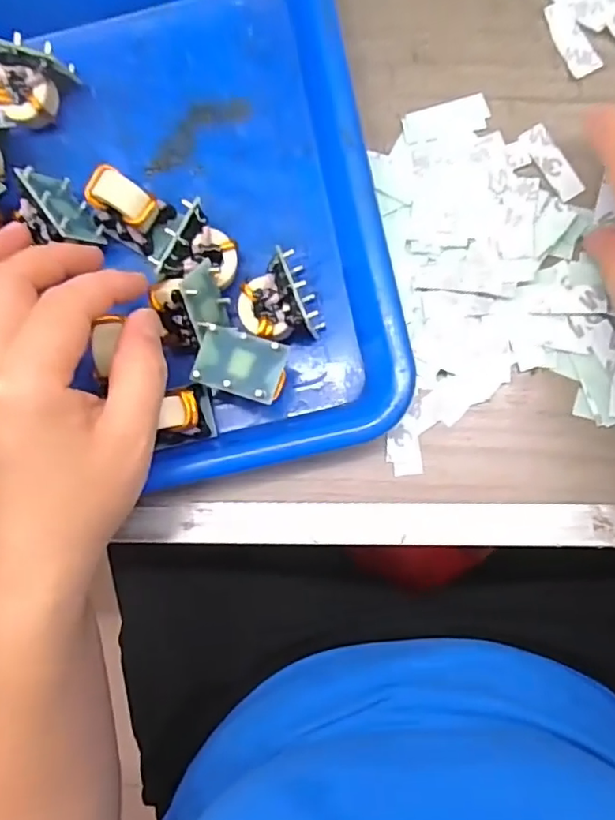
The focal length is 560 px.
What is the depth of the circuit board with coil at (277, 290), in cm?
25.8
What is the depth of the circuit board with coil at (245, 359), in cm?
25.4
